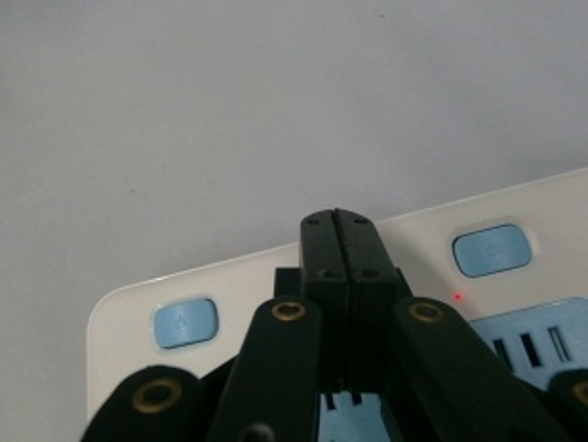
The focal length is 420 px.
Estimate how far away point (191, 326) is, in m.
0.114
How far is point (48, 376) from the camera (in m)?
0.151
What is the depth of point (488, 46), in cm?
15.6
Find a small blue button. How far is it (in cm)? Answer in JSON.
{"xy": [185, 321], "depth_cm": 11.5}
